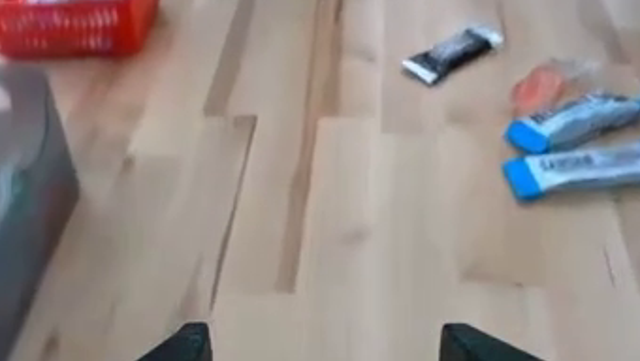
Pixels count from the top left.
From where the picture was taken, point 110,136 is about 438 millimeters away.
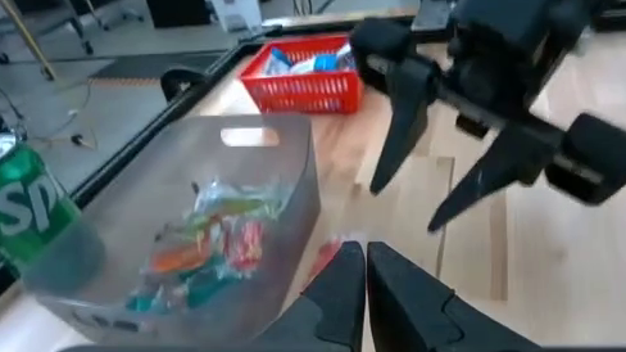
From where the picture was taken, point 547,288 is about 259 millimeters away.
